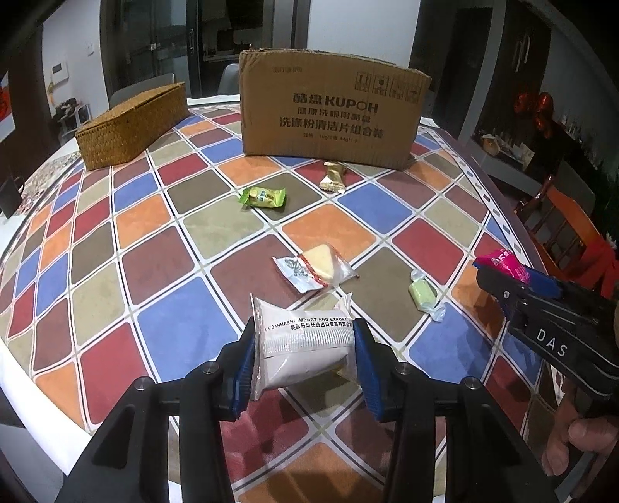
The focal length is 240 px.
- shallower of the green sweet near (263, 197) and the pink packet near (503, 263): pink packet
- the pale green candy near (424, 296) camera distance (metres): 0.172
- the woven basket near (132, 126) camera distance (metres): 0.279
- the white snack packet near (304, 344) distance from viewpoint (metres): 0.094
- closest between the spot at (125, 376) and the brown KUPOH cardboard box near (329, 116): spot at (125, 376)
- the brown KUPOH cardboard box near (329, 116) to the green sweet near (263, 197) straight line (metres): 0.138
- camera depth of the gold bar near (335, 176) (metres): 0.265
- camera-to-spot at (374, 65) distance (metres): 0.191
